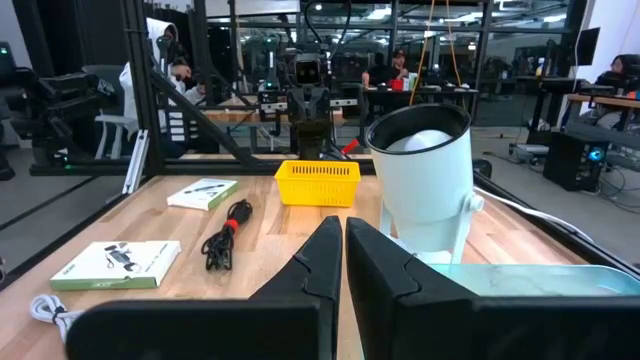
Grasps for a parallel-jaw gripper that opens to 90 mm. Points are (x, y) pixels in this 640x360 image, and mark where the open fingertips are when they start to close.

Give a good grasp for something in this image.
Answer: [[194, 249], [241, 247]]

